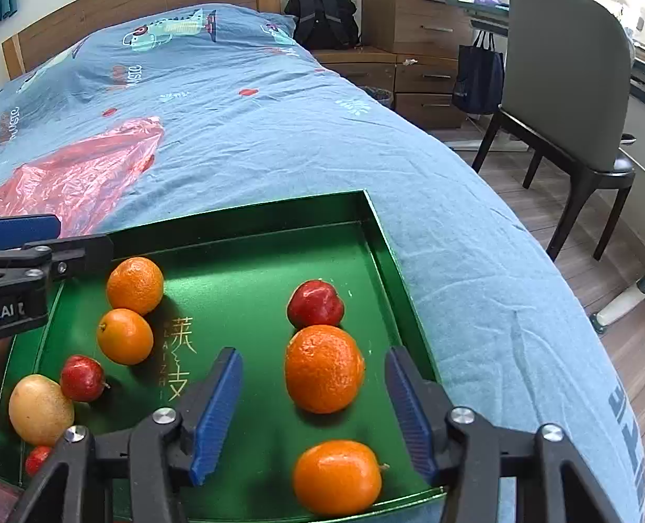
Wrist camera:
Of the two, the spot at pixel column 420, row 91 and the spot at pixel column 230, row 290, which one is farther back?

spot at pixel column 420, row 91

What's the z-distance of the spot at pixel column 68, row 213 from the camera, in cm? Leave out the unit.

26.9

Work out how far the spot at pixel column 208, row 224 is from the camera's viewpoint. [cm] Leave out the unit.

24.8

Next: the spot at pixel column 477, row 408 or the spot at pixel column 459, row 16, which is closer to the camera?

spot at pixel column 477, row 408

